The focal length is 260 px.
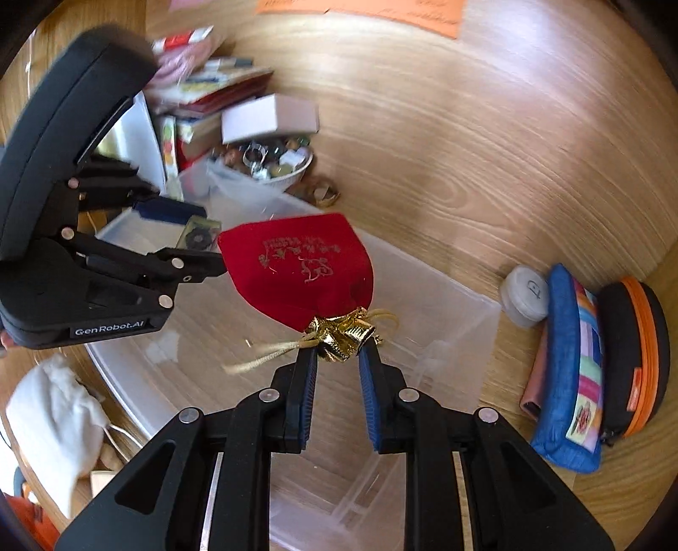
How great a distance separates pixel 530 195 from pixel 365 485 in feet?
0.917

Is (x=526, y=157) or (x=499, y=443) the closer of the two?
(x=499, y=443)

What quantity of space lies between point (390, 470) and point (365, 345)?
10.8 centimetres

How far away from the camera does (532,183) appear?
0.180 m

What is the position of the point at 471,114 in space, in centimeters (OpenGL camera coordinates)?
(11.9, 14.6, -17.1)

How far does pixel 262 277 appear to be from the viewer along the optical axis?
0.113m

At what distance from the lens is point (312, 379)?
0.090 meters

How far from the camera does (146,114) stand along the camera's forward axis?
0.527 ft

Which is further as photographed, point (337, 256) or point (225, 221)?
point (225, 221)

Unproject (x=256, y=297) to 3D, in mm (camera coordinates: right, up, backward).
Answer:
(-36, -7, -116)

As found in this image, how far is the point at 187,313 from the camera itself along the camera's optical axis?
188 millimetres

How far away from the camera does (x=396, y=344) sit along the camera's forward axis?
0.645 ft

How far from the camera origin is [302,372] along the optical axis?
8.8 centimetres

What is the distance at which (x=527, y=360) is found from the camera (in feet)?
0.662

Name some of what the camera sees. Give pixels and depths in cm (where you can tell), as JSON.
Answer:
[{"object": "orange-trimmed black case", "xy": [636, 356]}, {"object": "blue pouch", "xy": [571, 373]}, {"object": "white cloth bag", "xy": [55, 419]}, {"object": "red velvet pouch", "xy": [298, 266], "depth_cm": 11.8}, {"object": "white round container", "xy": [526, 296], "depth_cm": 21.4}]

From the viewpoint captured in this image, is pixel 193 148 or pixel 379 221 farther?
pixel 379 221

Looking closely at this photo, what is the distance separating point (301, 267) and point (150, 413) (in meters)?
0.157

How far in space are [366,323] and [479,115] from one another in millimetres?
204
